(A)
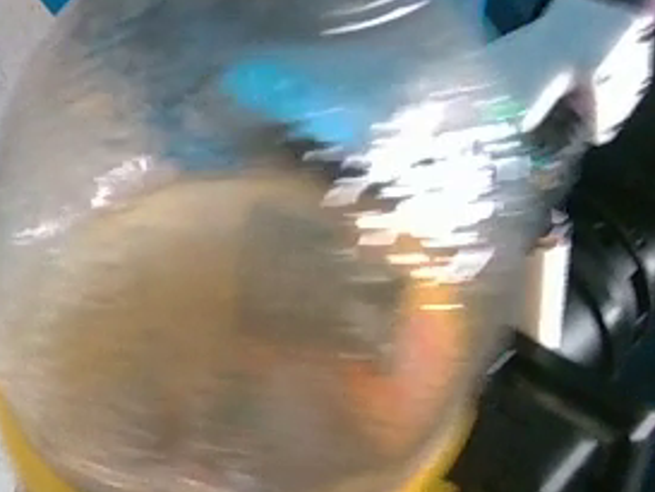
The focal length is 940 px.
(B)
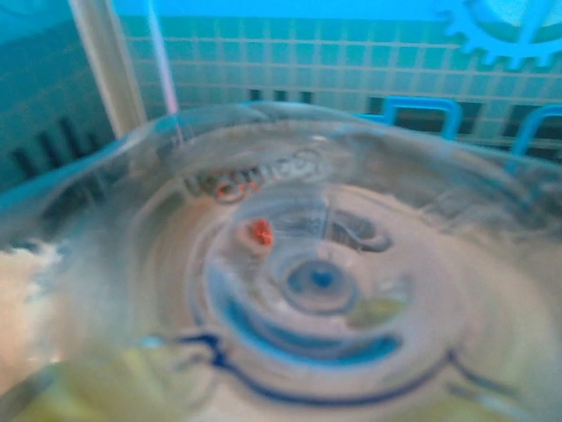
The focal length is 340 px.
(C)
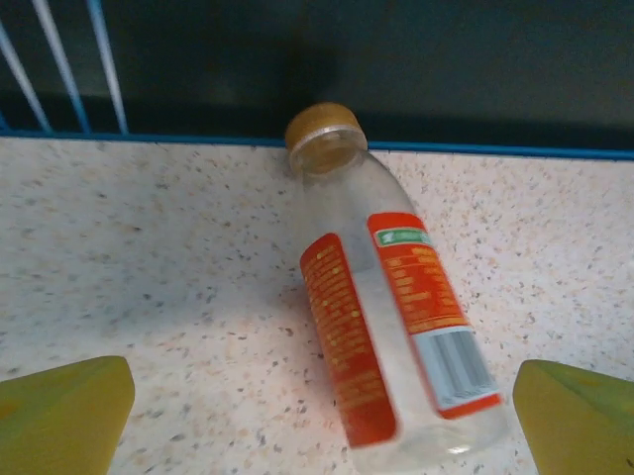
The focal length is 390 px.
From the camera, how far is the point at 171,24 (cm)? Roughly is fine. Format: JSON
{"value_cm": 16}

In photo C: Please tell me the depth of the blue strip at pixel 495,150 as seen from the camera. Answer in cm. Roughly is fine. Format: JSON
{"value_cm": 28}

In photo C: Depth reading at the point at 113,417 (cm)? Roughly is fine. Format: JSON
{"value_cm": 9}

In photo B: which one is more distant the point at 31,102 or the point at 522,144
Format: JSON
{"value": "point at 522,144"}

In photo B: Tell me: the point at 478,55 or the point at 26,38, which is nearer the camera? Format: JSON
{"value": "point at 26,38"}

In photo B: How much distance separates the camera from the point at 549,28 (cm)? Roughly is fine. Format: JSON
{"value_cm": 45}

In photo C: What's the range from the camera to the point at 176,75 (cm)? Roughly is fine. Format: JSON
{"value_cm": 19}

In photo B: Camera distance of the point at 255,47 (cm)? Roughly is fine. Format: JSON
{"value_cm": 51}

